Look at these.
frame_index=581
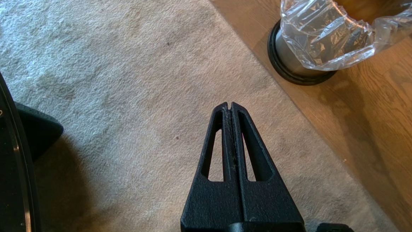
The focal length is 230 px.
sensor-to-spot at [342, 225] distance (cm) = 60.8
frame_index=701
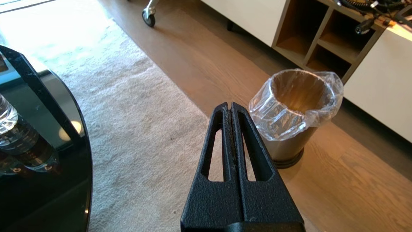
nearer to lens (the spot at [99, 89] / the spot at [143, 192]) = spot at [143, 192]
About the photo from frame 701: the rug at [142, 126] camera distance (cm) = 95.9
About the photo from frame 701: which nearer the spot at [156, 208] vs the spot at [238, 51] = spot at [156, 208]
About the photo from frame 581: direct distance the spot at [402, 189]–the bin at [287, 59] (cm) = 51.3
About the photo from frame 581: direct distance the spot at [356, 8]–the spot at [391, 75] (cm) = 28.2
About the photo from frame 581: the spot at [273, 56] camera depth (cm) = 69.6
